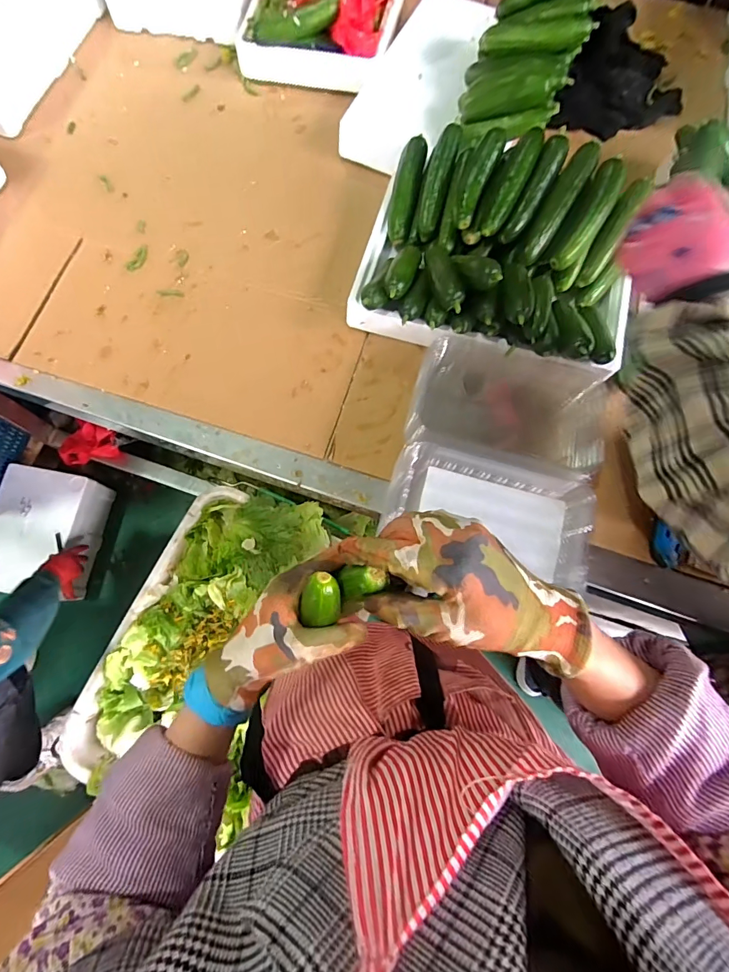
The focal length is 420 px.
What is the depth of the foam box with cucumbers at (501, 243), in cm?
55.9
